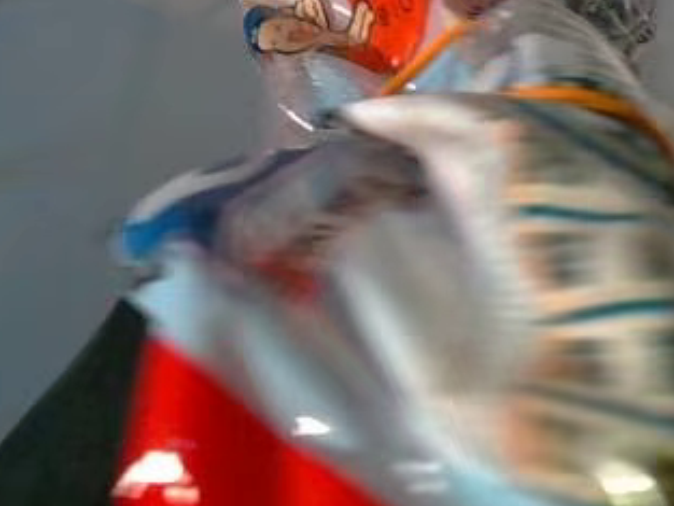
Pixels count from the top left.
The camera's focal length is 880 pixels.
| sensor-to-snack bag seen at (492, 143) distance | 6.5 centimetres |
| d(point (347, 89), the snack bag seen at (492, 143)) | 3.3 centimetres |
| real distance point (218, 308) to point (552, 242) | 2.4 centimetres |
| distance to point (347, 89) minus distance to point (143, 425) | 3.0 centimetres |
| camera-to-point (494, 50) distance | 7.7 centimetres |
